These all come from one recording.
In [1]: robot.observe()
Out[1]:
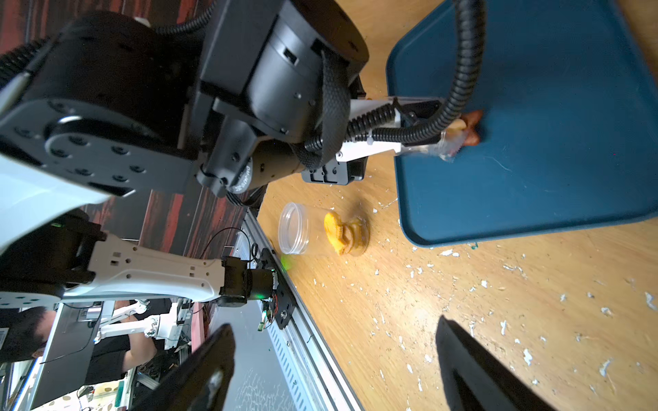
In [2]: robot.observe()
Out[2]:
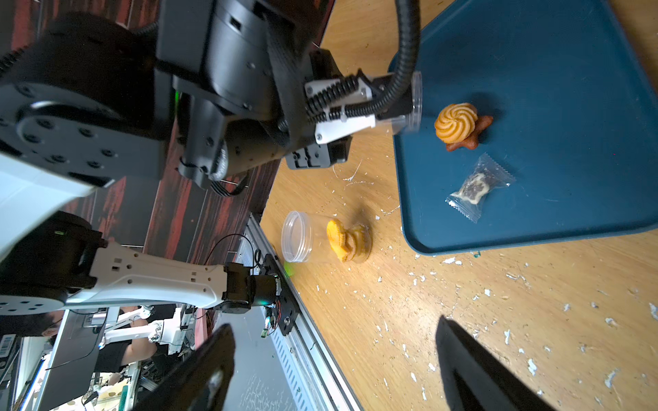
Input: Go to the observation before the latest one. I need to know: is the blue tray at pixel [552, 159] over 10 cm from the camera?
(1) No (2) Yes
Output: (2)
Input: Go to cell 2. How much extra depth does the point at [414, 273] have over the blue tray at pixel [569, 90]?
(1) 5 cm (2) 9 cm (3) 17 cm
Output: (2)
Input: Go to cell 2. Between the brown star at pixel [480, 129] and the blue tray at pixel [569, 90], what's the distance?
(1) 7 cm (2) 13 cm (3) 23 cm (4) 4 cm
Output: (1)
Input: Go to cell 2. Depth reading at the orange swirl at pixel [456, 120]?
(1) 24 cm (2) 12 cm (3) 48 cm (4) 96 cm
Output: (1)
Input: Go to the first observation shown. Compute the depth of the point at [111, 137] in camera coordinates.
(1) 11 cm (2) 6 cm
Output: (1)
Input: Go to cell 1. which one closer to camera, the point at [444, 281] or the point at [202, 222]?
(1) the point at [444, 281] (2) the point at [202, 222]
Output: (1)
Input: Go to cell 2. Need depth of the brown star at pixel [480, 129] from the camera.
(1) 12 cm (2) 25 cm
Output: (2)
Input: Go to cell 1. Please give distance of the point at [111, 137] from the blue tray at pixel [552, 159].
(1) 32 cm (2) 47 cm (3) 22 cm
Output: (1)
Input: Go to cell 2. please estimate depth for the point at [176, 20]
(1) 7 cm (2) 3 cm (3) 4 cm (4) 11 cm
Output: (4)
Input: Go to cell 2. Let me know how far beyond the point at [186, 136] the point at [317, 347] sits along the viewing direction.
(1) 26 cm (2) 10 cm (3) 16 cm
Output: (1)
